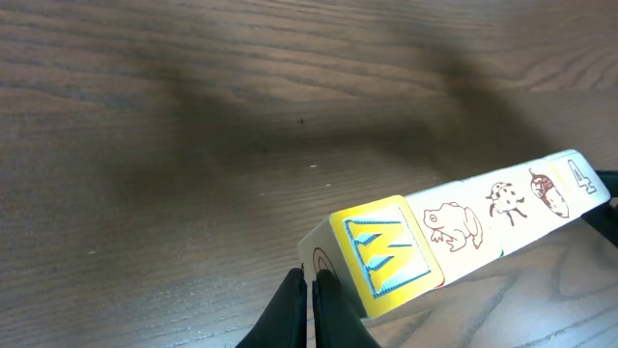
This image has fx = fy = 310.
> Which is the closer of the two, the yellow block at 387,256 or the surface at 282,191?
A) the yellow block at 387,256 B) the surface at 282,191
A)
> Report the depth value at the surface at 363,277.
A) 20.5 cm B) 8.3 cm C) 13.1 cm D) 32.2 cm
B)
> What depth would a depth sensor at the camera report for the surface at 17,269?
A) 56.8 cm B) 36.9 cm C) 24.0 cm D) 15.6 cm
D)
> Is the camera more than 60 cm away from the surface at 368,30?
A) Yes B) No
B)
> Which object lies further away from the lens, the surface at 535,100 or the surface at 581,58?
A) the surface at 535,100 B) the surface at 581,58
B)
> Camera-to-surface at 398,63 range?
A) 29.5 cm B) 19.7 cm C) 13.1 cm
A)
